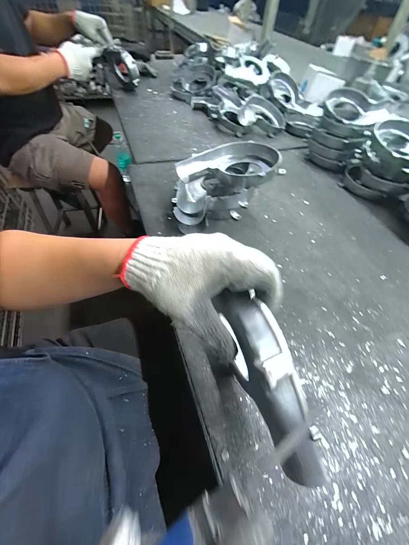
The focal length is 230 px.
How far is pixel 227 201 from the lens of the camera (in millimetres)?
474

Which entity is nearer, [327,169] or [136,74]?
[327,169]

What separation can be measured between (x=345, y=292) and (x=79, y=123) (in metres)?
1.266

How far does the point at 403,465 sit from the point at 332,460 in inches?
3.46

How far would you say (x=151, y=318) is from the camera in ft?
1.661

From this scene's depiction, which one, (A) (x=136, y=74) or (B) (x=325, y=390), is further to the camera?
(A) (x=136, y=74)

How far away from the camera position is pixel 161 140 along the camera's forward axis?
0.758 m

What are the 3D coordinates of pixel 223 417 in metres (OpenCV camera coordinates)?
(0.024, 0.186, 0.301)

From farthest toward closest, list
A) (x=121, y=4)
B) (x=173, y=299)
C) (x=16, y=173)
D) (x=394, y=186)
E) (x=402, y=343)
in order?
(x=121, y=4)
(x=16, y=173)
(x=394, y=186)
(x=402, y=343)
(x=173, y=299)

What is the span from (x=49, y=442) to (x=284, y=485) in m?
0.255

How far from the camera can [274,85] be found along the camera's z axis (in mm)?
868

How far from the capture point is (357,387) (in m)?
0.333

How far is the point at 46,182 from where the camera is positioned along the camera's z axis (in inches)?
34.23

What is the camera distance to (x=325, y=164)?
0.708 metres

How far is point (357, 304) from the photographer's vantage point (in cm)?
42.2

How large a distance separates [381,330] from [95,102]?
2812 mm

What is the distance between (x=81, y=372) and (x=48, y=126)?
97.0 cm

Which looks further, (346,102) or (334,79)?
(334,79)

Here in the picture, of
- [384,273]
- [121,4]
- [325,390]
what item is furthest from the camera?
[121,4]

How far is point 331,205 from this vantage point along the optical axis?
0.603 meters

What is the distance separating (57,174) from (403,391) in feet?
3.544

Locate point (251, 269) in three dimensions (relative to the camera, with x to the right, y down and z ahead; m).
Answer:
(0.040, -0.002, 0.202)

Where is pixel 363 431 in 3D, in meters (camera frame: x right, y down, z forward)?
(0.205, 0.205, 0.301)
